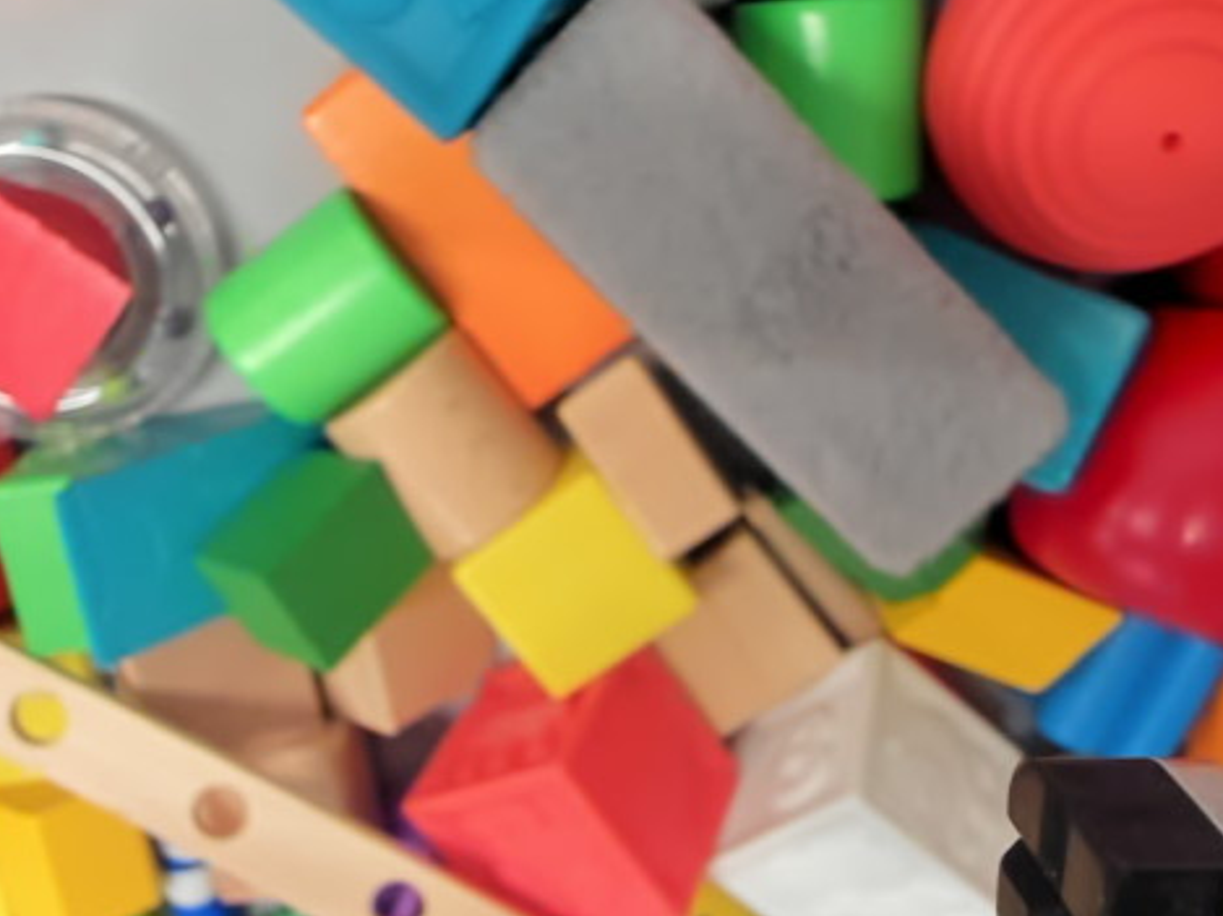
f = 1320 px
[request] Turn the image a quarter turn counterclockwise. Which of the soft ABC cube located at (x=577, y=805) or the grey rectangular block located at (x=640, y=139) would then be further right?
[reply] the soft ABC cube
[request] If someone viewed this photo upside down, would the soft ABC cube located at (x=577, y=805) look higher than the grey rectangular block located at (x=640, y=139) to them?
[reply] yes
